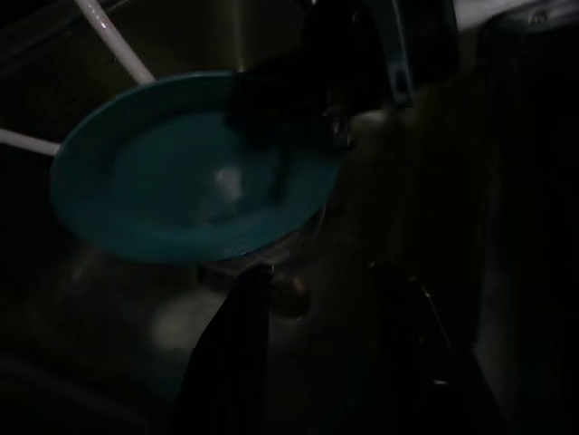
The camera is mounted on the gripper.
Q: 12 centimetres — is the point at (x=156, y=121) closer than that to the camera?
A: No.
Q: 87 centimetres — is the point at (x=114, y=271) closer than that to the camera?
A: Yes.
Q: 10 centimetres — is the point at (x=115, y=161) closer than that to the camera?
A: No.
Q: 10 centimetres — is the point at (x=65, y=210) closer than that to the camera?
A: No.
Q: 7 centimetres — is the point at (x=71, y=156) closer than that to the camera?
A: No.
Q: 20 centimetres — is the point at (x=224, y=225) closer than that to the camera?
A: No.
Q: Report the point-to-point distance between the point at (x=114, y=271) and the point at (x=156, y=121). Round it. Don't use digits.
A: Twenty-one centimetres.
